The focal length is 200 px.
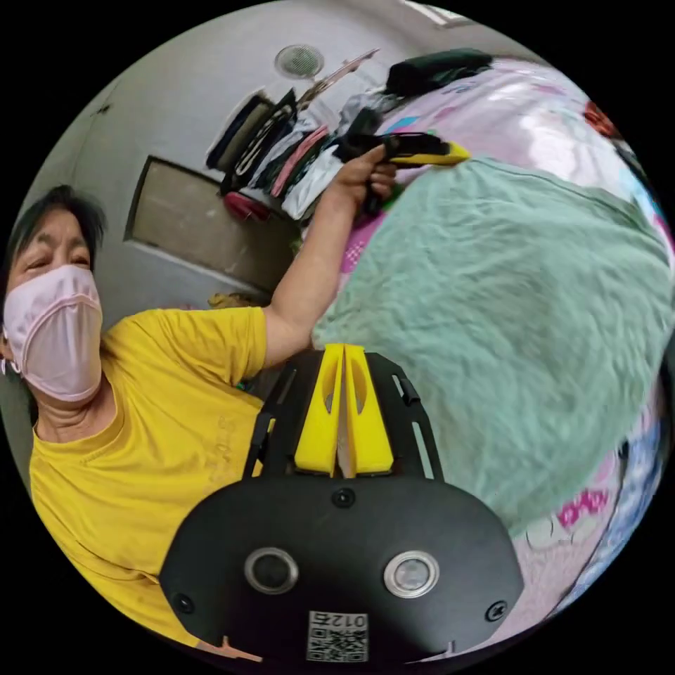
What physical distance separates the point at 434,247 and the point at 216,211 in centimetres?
249.6

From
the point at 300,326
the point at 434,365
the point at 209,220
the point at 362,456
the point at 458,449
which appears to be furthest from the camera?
the point at 209,220

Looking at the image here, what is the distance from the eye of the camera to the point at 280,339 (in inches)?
13.90

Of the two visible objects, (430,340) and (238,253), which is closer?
(430,340)

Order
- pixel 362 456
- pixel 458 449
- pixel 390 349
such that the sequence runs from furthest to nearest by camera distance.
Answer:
pixel 390 349 > pixel 458 449 > pixel 362 456

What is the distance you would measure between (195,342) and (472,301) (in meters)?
0.404

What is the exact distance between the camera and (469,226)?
0.183 meters

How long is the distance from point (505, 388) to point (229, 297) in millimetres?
2835

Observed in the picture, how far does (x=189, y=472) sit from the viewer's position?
0.644 ft

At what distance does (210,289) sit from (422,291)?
297.5 centimetres

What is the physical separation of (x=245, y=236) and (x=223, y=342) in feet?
7.726

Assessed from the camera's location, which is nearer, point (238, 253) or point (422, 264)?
point (422, 264)

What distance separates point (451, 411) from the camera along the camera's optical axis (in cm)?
15.7

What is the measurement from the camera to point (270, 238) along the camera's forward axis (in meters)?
2.183

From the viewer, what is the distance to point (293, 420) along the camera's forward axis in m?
0.072

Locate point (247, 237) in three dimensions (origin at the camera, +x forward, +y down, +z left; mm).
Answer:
(2080, -1294, 1063)

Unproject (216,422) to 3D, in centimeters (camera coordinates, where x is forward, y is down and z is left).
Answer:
(27.6, 12.8, 19.4)

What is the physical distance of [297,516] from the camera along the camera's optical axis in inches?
1.54

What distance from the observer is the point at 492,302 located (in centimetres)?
14.9

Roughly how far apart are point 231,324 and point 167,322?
12.5 cm

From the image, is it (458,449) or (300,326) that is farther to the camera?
(300,326)

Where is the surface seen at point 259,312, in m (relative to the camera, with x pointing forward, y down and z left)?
(0.357, -0.059, 0.143)

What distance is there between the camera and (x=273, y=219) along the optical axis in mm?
2007
